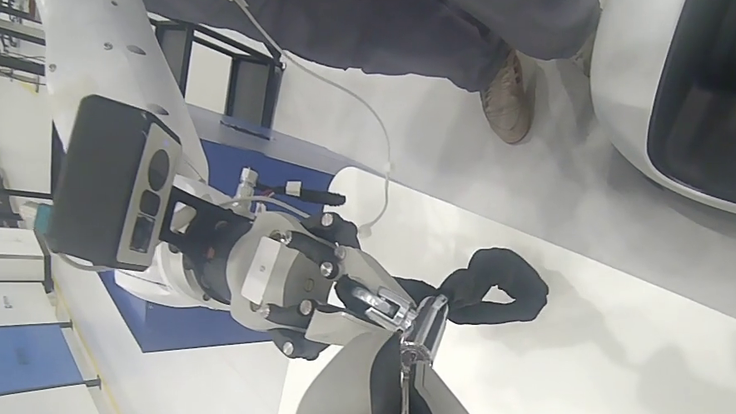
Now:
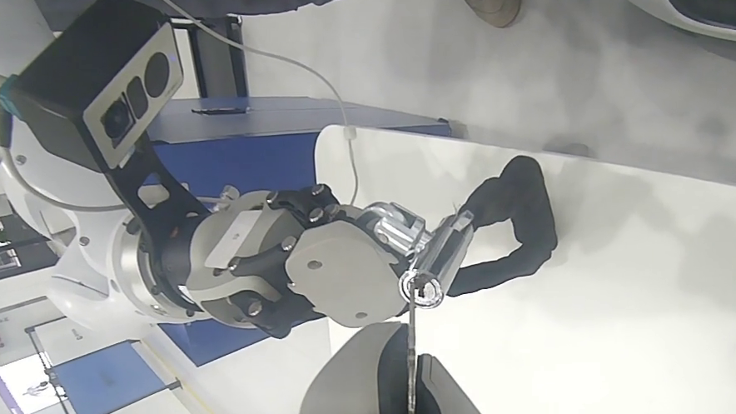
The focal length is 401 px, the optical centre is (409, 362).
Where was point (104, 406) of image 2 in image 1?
[9, 384]
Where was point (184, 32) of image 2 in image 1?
[228, 59]
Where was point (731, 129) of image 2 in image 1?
[677, 273]
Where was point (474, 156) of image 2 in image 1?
[471, 222]
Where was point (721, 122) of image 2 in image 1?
[670, 266]
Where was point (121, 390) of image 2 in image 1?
[32, 373]
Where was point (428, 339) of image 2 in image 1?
hidden
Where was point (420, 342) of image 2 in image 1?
hidden
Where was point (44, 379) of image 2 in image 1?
out of view
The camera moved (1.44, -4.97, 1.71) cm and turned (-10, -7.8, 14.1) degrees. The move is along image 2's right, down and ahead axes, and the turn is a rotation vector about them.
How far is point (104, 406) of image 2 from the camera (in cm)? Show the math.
Same point in image 1: (9, 384)
Lens distortion: too large to triangulate
Depth ≈ 433.6 cm
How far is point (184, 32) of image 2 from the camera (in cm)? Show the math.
Same point in image 1: (228, 59)
Lens distortion: too large to triangulate
Depth ≈ 168.9 cm
